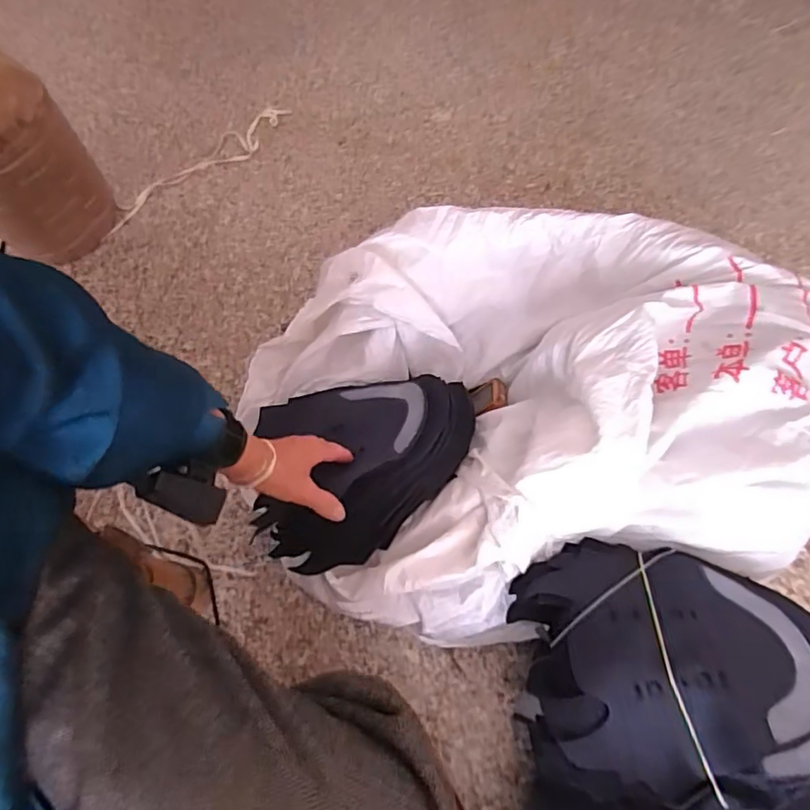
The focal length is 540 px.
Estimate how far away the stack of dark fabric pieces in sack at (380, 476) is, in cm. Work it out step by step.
Endpoints: (254, 431), (474, 431)
True size ≈ 25.9 cm
Size in the image = 474 - 254 = 220 px
Distance from the camera = focal length × true size / size in the image = 540 × 25.9 / 220 = 63.6 cm
